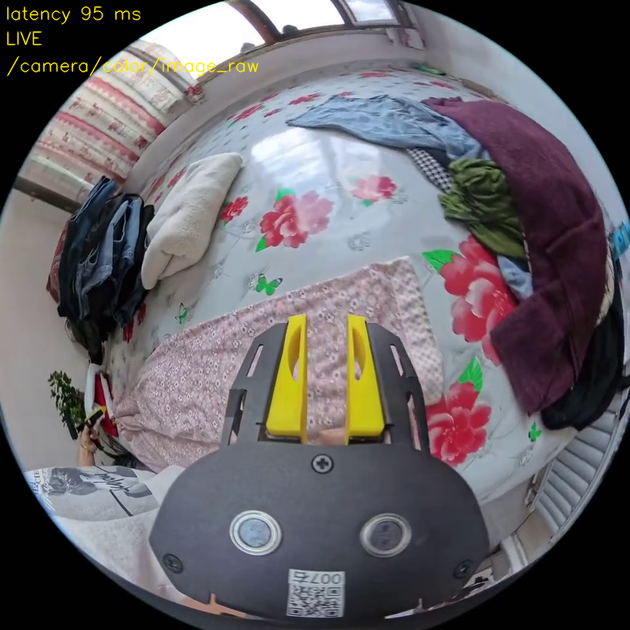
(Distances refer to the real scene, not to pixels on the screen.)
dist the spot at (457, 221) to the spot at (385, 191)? 14.2 centimetres
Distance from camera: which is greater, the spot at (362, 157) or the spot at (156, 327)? the spot at (156, 327)
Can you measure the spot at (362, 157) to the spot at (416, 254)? 27.5 centimetres
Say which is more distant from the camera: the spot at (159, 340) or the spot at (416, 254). the spot at (159, 340)
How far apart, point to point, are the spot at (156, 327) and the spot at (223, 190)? 44.5 centimetres
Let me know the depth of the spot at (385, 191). 28.3 centimetres
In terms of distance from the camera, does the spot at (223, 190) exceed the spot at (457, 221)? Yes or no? yes
